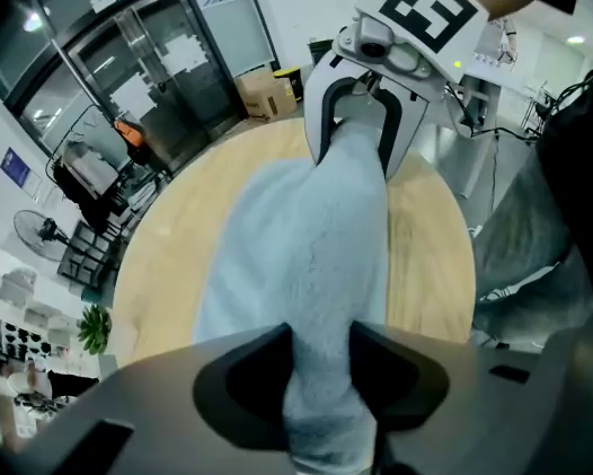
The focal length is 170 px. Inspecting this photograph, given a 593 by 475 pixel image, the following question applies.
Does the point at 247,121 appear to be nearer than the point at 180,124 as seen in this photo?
No

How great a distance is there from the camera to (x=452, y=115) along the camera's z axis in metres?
0.635

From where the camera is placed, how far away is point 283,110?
2081 mm

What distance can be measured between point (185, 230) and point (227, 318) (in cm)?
19.3

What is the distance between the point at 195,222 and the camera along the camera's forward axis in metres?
0.261

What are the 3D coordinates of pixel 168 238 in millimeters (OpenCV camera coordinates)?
(-225, 1, 268)

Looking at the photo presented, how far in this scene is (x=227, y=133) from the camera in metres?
2.468

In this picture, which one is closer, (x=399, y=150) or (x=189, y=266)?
(x=399, y=150)

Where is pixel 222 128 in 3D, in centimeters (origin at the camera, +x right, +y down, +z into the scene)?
(-124.4, -178.4, 245.4)

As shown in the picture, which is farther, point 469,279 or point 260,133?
point 260,133

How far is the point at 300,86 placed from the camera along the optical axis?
2.227 metres

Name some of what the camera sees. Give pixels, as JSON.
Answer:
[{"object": "blue towel", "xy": [303, 243]}]

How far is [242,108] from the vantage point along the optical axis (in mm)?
2455

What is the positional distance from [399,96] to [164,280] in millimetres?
357

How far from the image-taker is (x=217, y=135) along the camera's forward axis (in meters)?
2.479

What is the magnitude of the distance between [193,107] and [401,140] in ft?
10.136

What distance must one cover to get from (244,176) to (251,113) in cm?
281.5

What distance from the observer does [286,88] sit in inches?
74.47
